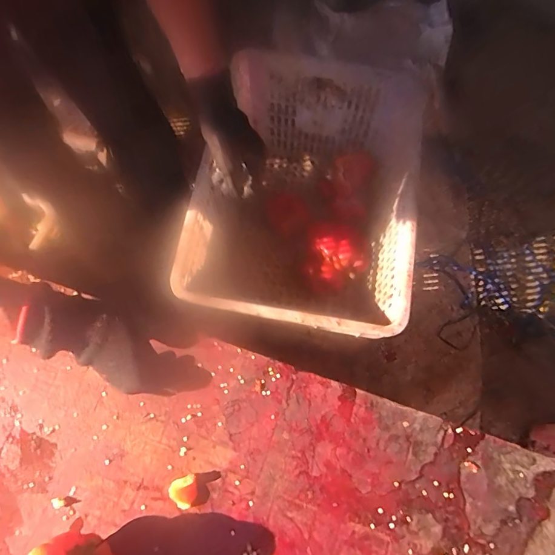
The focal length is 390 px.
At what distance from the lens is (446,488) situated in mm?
427

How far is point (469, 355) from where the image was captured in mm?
815

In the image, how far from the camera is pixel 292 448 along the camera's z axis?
1.451ft

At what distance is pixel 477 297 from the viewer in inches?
33.52

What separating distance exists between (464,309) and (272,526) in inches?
24.63

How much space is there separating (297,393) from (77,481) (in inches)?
10.38

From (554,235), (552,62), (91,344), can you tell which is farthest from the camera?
(552,62)

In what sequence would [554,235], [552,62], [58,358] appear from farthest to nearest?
1. [552,62]
2. [554,235]
3. [58,358]

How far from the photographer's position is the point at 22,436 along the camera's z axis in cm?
44.5

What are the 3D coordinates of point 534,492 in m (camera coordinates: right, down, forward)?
(0.283, 0.237, 0.425)

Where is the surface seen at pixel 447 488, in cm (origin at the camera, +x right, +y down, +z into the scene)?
(18.8, 23.3, 42.7)

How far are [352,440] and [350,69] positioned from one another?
657 millimetres

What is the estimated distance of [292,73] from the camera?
77.2cm

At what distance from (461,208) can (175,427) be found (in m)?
0.812

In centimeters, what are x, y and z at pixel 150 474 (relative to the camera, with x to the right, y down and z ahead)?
(-14.2, 22.0, 43.2)

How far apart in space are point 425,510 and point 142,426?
33.0cm

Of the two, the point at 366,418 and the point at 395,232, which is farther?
the point at 395,232

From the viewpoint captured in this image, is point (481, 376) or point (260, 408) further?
point (481, 376)

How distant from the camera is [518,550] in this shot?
40.8cm

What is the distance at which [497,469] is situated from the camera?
43.3cm

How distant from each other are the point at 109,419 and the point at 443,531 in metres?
0.391

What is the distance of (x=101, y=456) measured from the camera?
439 mm

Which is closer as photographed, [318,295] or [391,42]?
[318,295]
